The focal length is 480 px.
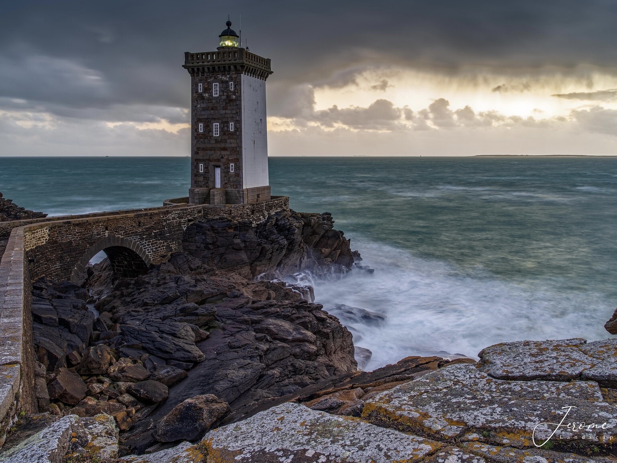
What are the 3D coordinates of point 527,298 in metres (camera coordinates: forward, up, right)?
(23.20, -3.27, 10.76)

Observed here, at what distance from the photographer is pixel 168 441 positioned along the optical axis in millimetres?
4676

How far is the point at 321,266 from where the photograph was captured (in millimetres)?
26225

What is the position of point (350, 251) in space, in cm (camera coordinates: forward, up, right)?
(2805, -120, 246)

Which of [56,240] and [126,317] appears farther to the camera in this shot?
[56,240]

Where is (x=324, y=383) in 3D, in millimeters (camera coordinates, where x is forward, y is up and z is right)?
(7028, -2246, 236)

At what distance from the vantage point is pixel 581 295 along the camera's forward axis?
77.4 feet

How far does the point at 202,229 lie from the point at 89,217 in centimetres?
502

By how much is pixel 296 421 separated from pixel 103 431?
189 centimetres

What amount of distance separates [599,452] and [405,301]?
65.8 ft

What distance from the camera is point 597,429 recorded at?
115 inches

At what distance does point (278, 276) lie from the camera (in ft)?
77.1

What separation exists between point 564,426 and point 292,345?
9757mm

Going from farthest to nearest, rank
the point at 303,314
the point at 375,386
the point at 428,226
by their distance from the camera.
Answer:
1. the point at 428,226
2. the point at 303,314
3. the point at 375,386

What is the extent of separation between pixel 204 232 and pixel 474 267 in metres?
16.9

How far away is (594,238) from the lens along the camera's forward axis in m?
38.3

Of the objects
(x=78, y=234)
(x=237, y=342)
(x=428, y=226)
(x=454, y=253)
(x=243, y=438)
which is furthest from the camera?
(x=428, y=226)

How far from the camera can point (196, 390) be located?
9.18 meters

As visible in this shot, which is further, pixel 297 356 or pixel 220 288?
pixel 220 288

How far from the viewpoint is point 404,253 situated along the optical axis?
111ft

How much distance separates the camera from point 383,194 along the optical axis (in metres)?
74.5

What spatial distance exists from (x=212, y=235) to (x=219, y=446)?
63.9ft

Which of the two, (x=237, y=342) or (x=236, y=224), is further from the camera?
(x=236, y=224)
